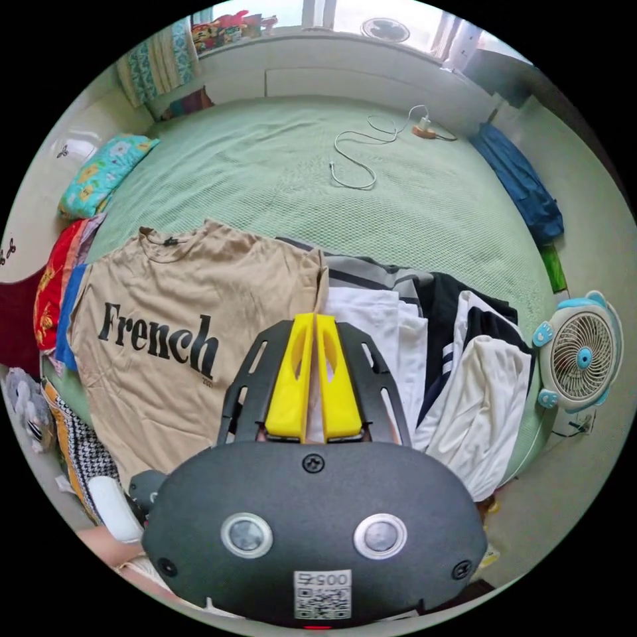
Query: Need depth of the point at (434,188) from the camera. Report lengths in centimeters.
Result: 36.1 centimeters
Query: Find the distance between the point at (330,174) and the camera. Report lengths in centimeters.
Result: 35.1 centimeters
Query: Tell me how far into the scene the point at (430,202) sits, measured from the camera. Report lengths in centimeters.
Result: 34.4 centimeters
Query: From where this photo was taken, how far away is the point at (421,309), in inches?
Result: 8.6 inches
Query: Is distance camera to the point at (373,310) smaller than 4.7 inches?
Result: no
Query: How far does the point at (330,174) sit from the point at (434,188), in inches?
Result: 11.2 inches
